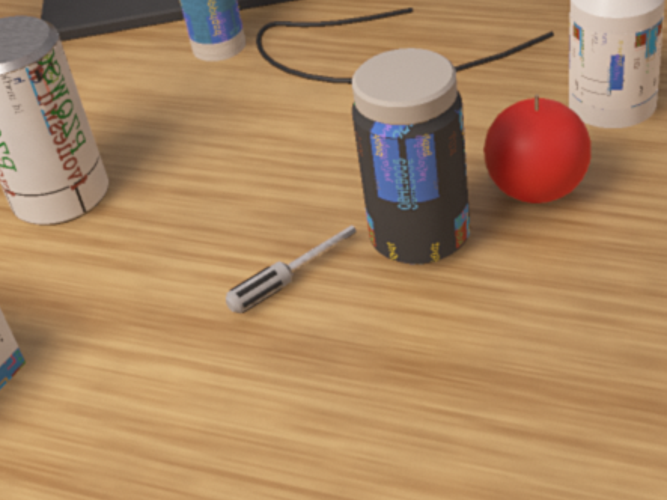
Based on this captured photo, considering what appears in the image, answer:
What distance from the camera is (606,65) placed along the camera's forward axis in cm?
69.0

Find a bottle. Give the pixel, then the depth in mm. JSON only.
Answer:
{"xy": [616, 35], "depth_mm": 673}

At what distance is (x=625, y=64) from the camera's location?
2.251 feet

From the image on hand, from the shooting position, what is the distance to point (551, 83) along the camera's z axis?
76.9 cm

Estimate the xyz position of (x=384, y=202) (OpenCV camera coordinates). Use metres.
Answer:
(0.029, -0.027, 0.612)

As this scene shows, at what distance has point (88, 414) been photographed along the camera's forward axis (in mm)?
589

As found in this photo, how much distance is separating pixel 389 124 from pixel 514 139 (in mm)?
98

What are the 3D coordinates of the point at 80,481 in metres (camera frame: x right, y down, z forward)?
(-0.129, 0.118, 0.555)

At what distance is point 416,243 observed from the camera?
62.5 cm

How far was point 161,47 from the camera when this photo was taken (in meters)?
0.878

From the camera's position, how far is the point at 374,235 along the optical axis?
64.2 centimetres

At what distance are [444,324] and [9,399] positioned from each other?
0.804 feet

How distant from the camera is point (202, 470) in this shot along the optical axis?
54.9cm
